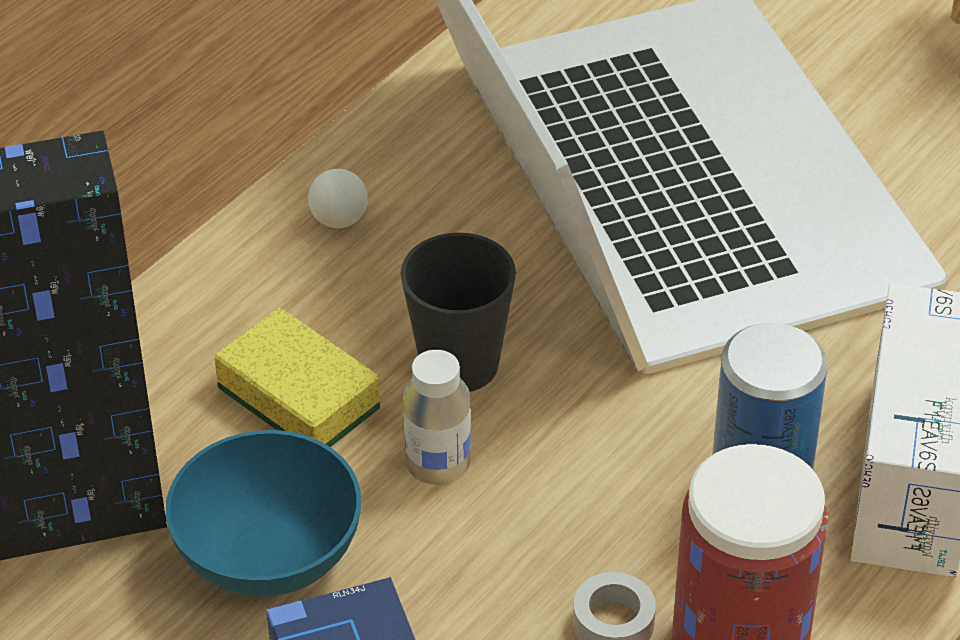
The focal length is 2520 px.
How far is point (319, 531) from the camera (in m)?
1.620
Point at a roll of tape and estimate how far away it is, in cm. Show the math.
Location: (614, 593)
Endpoints: (574, 606), (655, 606)
Apparent size = 655 - 574 = 81 px
True size ≈ 5.0 cm
Depth = focal length · true size / apparent size = 2520 · 5.0 / 81 = 155.6 cm
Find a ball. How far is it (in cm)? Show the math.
Location: (337, 198)
Endpoints: (308, 198), (367, 198)
Apparent size = 367 - 308 = 59 px
True size ≈ 4.2 cm
Depth = focal length · true size / apparent size = 2520 · 4.2 / 59 = 179.4 cm
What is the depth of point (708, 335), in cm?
173.2
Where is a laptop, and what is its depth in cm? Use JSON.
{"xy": [694, 176], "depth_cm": 184.3}
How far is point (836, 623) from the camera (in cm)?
157.4
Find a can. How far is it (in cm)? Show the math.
Location: (771, 390)
Endpoints: (719, 385), (822, 400)
Apparent size = √((822 - 719)² + (400 - 385)²) = 104 px
True size ≈ 6.4 cm
Depth = focal length · true size / apparent size = 2520 · 6.4 / 104 = 155.1 cm
